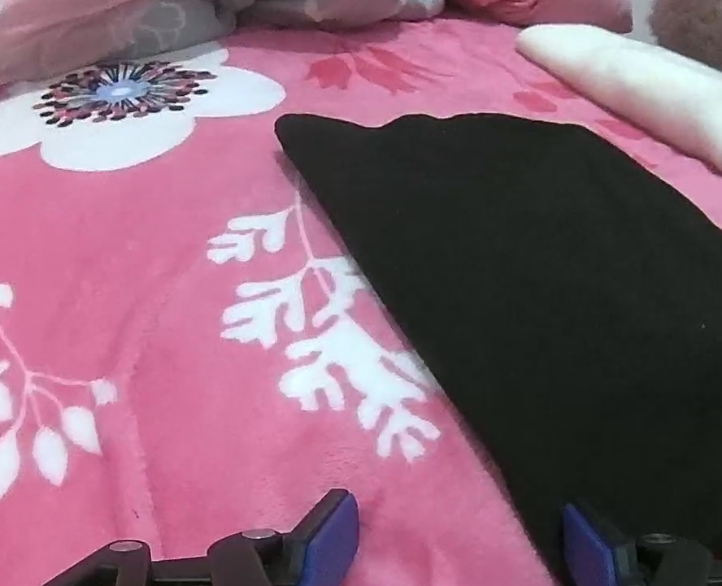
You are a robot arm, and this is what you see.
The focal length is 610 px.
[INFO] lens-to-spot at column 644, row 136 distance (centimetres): 46
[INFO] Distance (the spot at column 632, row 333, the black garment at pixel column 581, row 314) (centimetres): 2
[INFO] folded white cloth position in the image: column 678, row 102
